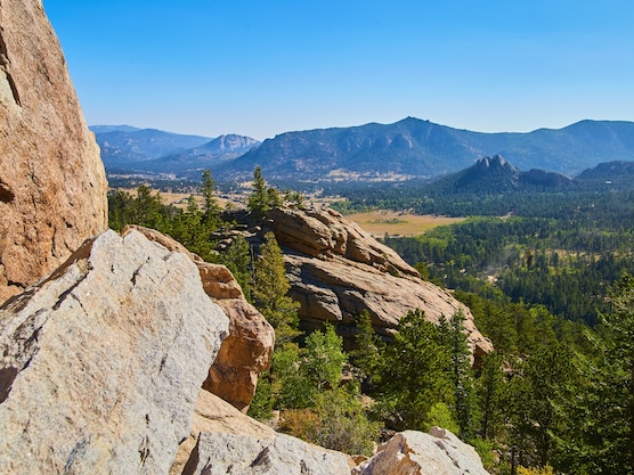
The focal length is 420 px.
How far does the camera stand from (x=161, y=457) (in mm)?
9604

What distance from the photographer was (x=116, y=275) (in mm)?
11940

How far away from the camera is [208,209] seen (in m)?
74.4

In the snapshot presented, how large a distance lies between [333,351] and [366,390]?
12.1 m

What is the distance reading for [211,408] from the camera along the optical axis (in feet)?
49.5

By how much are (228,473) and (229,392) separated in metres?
9.96

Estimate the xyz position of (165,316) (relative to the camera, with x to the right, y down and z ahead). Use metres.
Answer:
(-4.20, 2.20, 11.93)

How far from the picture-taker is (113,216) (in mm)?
66836

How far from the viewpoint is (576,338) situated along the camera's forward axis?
7424 centimetres

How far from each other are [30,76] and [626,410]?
28.7 metres

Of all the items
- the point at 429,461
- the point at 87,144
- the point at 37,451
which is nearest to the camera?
the point at 37,451

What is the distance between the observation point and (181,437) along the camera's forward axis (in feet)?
33.7

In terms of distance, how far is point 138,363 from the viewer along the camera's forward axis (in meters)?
10.5

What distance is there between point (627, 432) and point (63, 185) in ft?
87.7

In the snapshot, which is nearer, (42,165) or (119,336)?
(119,336)

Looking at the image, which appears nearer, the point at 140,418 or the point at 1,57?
the point at 140,418

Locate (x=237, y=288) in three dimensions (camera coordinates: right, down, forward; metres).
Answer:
(-3.91, 2.55, 21.11)

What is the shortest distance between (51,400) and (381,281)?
45.1 m

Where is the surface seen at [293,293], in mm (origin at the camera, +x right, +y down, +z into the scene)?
(-2530, 6152, 46577)

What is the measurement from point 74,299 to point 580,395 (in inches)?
913

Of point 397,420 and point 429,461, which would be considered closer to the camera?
point 429,461

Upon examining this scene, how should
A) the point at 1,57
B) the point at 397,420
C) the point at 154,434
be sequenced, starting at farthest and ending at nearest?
1. the point at 397,420
2. the point at 1,57
3. the point at 154,434

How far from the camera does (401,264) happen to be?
61.0 metres
